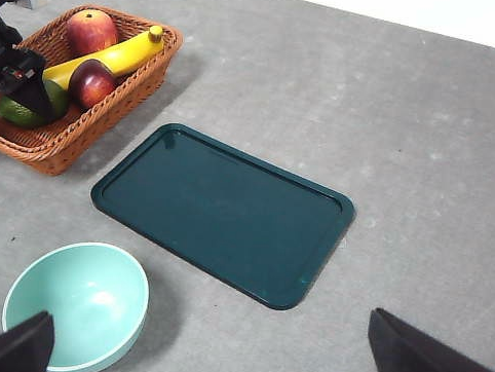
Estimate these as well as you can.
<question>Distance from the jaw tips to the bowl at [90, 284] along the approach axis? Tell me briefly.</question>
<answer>Estimated 28.4 cm.</answer>
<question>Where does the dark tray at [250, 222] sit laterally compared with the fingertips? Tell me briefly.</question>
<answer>Something like 4.2 cm right.</answer>
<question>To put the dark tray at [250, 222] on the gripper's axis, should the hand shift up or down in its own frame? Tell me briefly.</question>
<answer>Move down.</answer>
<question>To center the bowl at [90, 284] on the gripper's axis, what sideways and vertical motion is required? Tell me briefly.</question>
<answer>You'd move 11.5 cm left and 15.1 cm down.</answer>
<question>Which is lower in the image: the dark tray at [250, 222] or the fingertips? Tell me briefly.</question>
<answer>The fingertips are lower in the image.</answer>
